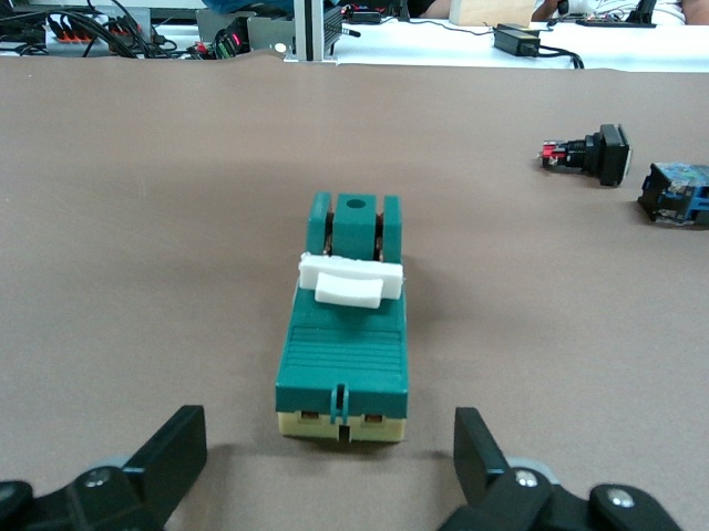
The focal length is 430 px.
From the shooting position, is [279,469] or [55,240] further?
[55,240]

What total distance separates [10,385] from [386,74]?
1.886 feet

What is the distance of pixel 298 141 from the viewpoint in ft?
1.285

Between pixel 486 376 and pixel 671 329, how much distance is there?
0.333 ft

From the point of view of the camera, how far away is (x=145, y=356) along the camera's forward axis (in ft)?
0.599

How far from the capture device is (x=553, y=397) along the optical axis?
0.171 metres

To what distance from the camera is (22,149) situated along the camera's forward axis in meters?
0.360

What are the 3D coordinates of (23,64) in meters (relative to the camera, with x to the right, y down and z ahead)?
(-0.473, -0.292, 0.605)

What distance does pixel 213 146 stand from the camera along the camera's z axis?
0.376 metres

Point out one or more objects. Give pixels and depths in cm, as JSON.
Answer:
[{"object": "toggle", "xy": [351, 281], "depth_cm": 15.5}]

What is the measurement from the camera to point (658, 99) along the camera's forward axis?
0.541 m

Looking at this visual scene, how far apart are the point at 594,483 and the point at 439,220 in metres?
0.177

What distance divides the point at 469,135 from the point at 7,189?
1.255ft

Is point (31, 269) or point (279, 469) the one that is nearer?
point (279, 469)

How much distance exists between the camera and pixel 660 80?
2.060 ft

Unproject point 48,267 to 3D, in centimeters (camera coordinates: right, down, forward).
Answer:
(-16.8, -0.2, 23.1)

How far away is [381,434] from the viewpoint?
14.8 centimetres

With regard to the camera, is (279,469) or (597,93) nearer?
(279,469)
